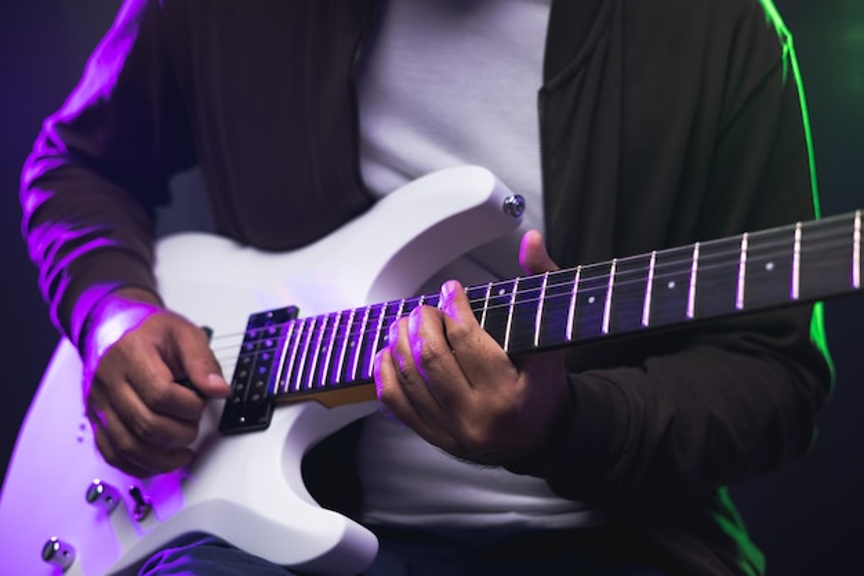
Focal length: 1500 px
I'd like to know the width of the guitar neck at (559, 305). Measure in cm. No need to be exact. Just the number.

5

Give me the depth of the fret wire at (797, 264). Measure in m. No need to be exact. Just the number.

0.95

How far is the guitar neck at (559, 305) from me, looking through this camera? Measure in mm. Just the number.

1054

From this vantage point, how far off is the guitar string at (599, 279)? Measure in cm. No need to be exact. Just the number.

104

